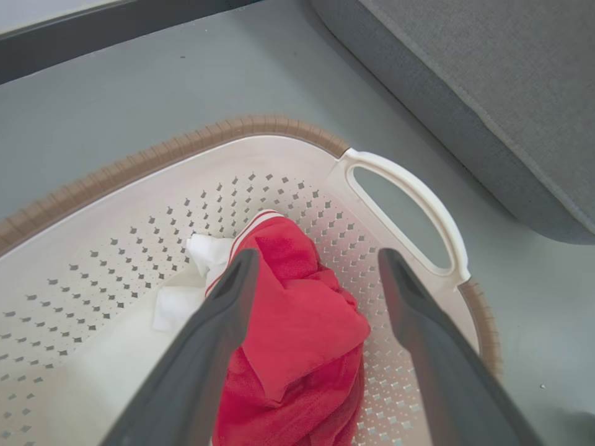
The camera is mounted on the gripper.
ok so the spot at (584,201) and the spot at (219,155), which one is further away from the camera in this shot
The spot at (584,201)
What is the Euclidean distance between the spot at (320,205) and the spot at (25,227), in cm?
Approximately 17 centimetres
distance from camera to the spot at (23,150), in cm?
Approximately 28 centimetres
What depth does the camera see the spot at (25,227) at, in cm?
Approximately 13 centimetres
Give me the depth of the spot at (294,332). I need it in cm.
Approximately 18 centimetres
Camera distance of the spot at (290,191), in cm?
Approximately 24 centimetres
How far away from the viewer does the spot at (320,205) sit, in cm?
Approximately 24 centimetres
